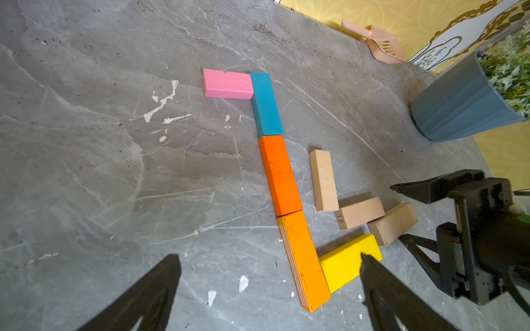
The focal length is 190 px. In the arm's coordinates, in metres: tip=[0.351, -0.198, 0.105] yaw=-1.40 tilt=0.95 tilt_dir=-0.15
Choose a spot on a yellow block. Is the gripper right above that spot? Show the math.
Yellow block: pixel (341, 261)
Where the gripper would land: (226, 256)
Gap right in the image ≈ 0.126 m
Gap up in the image ≈ -0.006 m
Image right, in the arm's axes = (cos(yaw), sin(yaw)) = (cos(-1.40), sin(-1.40)) = (0.170, -0.985)
Image up, in the arm's axes = (-sin(yaw), cos(yaw)) = (0.985, 0.170)
Move = gap right · image right + gap up · image up = 0.126 · (0.170, -0.985) + (-0.006) · (0.985, 0.170) = (0.016, -0.125) m
Target = tip + move = (0.351, -0.198) + (0.016, -0.125) = (0.367, -0.323) m
Distance to move = √(0.016² + (-0.125)²) = 0.126 m
Lined up (within 0.02 m)? 0.126 ≥ 0.02, so no
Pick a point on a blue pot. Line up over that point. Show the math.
Blue pot: pixel (461, 107)
Where the gripper would land: (226, 256)
Gap right in the image ≈ 0.376 m
Gap up in the image ≈ 0.216 m
Image right, in the arm's axes = (cos(yaw), sin(yaw)) = (cos(-1.40), sin(-1.40)) = (0.170, -0.985)
Image up, in the arm's axes = (-sin(yaw), cos(yaw)) = (0.985, 0.170)
Move = gap right · image right + gap up · image up = 0.376 · (0.170, -0.985) + 0.216 · (0.985, 0.170) = (0.277, -0.334) m
Target = tip + move = (0.351, -0.198) + (0.277, -0.334) = (0.628, -0.532) m
Distance to move = √(0.277² + (-0.334)²) = 0.434 m
Already lined up (within 0.02 m)? 0.434 ≥ 0.02, so no
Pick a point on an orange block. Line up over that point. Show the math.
Orange block: pixel (308, 274)
Where the gripper would land: (226, 256)
Gap right in the image ≈ 0.081 m
Gap up in the image ≈ -0.016 m
Image right, in the arm's axes = (cos(yaw), sin(yaw)) = (cos(-1.40), sin(-1.40)) = (0.170, -0.985)
Image up, in the arm's axes = (-sin(yaw), cos(yaw)) = (0.985, 0.170)
Move = gap right · image right + gap up · image up = 0.081 · (0.170, -0.985) + (-0.016) · (0.985, 0.170) = (-0.002, -0.083) m
Target = tip + move = (0.351, -0.198) + (-0.002, -0.083) = (0.349, -0.281) m
Distance to move = √((-0.002)² + (-0.083)²) = 0.083 m
Already lined up (within 0.02 m)? 0.083 ≥ 0.02, so no
